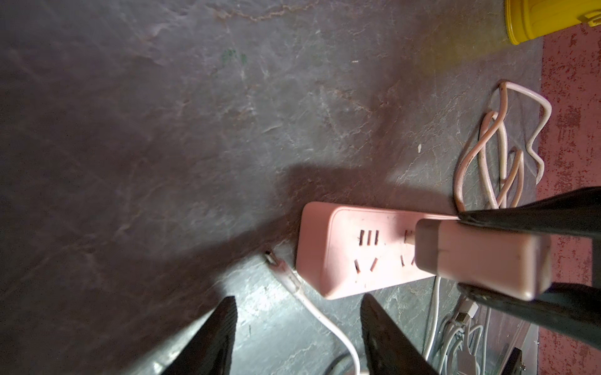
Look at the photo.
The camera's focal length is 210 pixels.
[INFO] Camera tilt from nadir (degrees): 34 degrees
